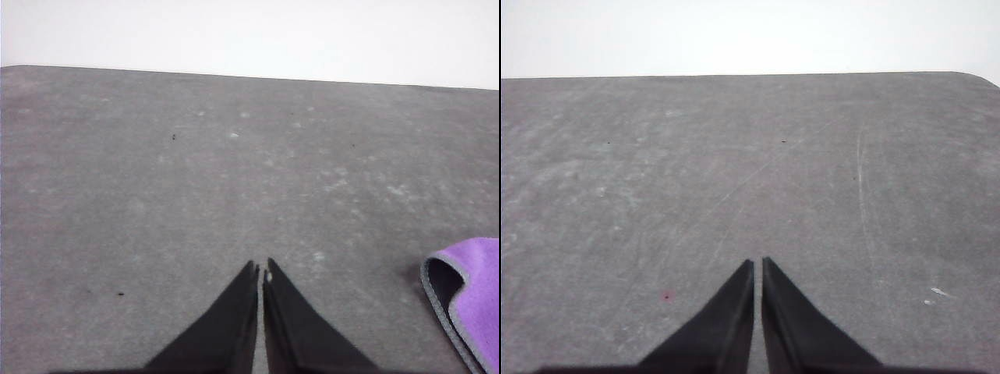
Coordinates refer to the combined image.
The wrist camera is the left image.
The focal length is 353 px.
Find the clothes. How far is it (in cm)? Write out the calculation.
Position in the image: (468, 300)
Opposite edges: (459, 242), (459, 355)
Apparent size = 355 − 242 = 113 px
Physical size ≈ 7.8 cm
Distance from the camera = focal length × physical size / apparent size = 353 × 7.8 / 113 = 24.4 cm
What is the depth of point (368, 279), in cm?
27.8
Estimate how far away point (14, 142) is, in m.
0.416
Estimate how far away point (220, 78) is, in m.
0.693
